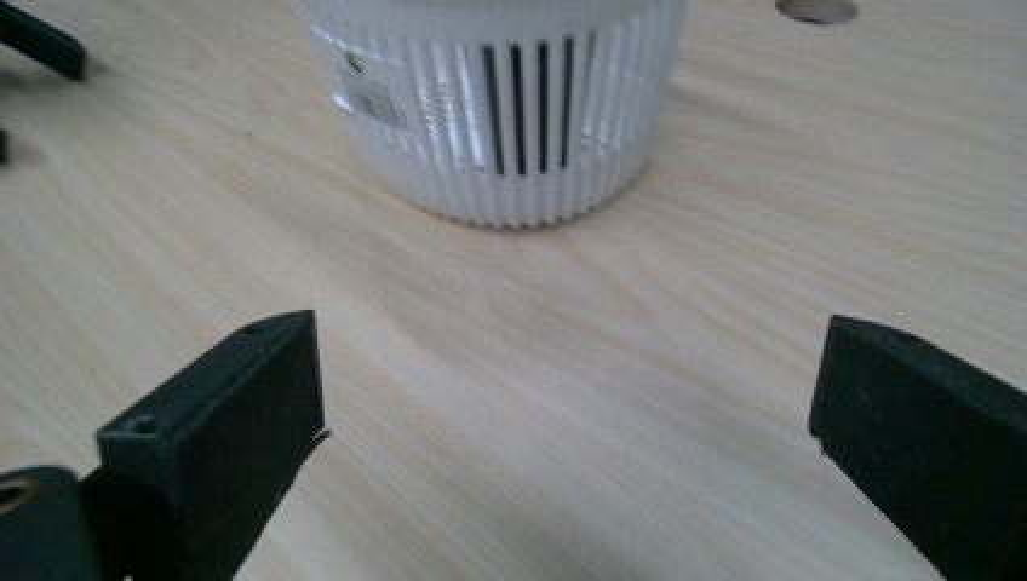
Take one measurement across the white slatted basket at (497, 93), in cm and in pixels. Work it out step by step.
Real size ≈ 12.1 cm
Edges: (347, 113), (657, 113)
Size in the image = 657 - 347 = 310 px
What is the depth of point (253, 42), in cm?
34.2
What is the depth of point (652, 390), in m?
0.174
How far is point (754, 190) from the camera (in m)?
0.231
